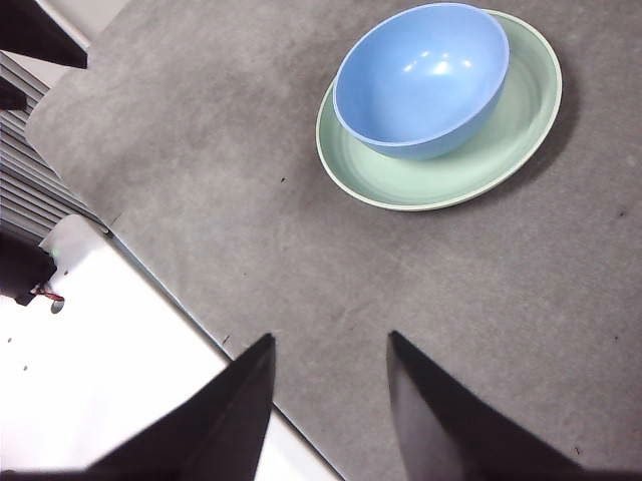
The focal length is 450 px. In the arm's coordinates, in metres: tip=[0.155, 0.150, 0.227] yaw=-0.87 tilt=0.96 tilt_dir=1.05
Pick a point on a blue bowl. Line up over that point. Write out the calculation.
Blue bowl: at (417, 87)
Where the gripper would land: (468, 432)
Offset right in the image ~ -0.001 m
Offset up in the image ~ 0.280 m
Image right, in the arm's axes = (cos(yaw), sin(yaw)) = (cos(-0.87), sin(-0.87)) = (0.645, -0.764)
Image up, in the arm's axes = (-sin(yaw), cos(yaw)) = (0.764, 0.645)
Move = offset right * image right + offset up * image up = -0.001 * (0.645, -0.764) + 0.280 * (0.764, 0.645) = (0.213, 0.181) m
New position = tip + move = (0.155, 0.150) + (0.213, 0.181) = (0.368, 0.331) m
Distance to move = sqrt(0.213**2 + 0.181**2) = 0.280 m
Lined up to begin with (within 0.02 m)? 0.280 >= 0.02, so no
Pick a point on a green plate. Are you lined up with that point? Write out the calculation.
Green plate: at (388, 182)
Where the gripper would land: (468, 432)
Offset right in the image ~ -0.036 m
Offset up in the image ~ 0.195 m
Image right, in the arm's axes = (cos(yaw), sin(yaw)) = (cos(-0.87), sin(-0.87)) = (0.645, -0.764)
Image up, in the arm's axes = (-sin(yaw), cos(yaw)) = (0.764, 0.645)
Move = offset right * image right + offset up * image up = -0.036 * (0.645, -0.764) + 0.195 * (0.764, 0.645) = (0.126, 0.153) m
New position = tip + move = (0.155, 0.150) + (0.126, 0.153) = (0.281, 0.303) m
Distance to move = sqrt(0.126**2 + 0.153**2) = 0.198 m
Lined up (within 0.02 m)? 0.198 >= 0.02, so no
